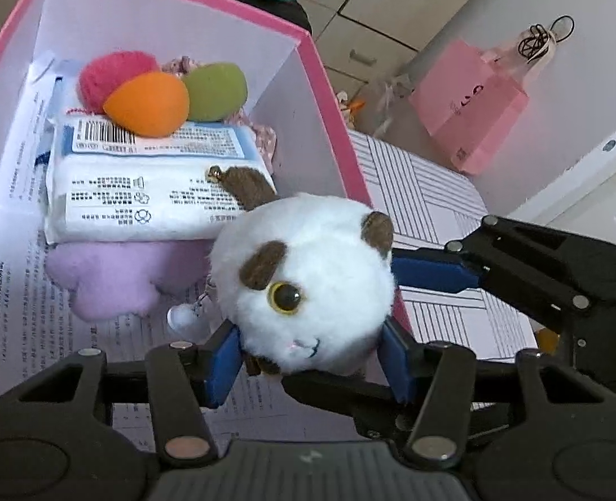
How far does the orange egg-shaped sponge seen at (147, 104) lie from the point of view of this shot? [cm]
23.4 cm
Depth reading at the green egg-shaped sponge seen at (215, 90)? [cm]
26.8 cm
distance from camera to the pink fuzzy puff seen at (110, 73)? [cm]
24.6 cm
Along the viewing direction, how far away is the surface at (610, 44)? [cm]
71.9 cm
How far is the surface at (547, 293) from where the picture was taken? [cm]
15.6 cm
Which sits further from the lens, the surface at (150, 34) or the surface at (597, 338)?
The surface at (150, 34)
